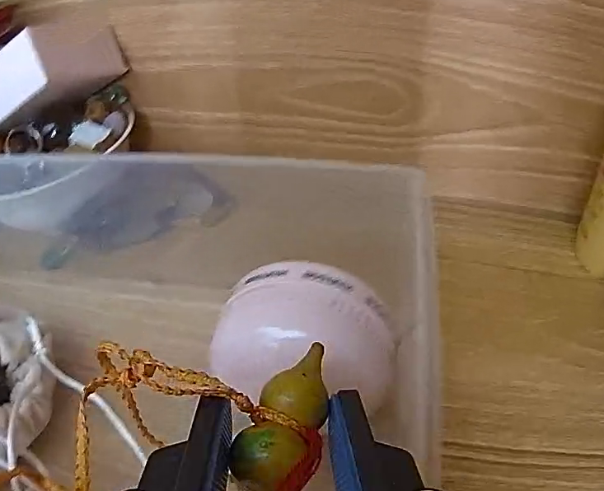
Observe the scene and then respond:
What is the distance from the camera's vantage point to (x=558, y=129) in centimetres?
25.2

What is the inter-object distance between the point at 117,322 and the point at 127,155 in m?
0.082

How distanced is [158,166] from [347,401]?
0.430ft

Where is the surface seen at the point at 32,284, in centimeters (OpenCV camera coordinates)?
(-14.7, 2.0, 25.1)

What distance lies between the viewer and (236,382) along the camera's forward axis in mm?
157

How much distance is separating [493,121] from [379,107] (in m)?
0.063

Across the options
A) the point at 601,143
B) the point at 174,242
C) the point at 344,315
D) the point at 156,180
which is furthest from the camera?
the point at 601,143

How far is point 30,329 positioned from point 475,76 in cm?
24.2

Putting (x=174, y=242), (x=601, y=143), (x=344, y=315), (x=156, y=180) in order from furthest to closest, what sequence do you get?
(x=601, y=143)
(x=174, y=242)
(x=156, y=180)
(x=344, y=315)

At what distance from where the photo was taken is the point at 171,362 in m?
0.212

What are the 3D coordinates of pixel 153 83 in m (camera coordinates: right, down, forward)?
(-0.088, -0.099, 0.288)

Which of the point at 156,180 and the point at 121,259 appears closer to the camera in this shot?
the point at 156,180

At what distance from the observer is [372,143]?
0.286 metres

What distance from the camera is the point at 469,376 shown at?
0.205 meters

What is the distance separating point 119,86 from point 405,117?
17.0 centimetres

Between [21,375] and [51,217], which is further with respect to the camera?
[51,217]

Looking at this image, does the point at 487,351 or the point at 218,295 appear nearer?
the point at 487,351

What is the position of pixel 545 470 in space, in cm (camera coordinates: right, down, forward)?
(9.6, 8.6, 16.9)

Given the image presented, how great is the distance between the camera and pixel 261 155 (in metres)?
0.304

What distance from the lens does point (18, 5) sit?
0.266 metres

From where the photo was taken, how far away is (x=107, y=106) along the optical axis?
269 millimetres

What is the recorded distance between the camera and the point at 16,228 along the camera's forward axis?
24.3cm

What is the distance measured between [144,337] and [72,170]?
0.272ft
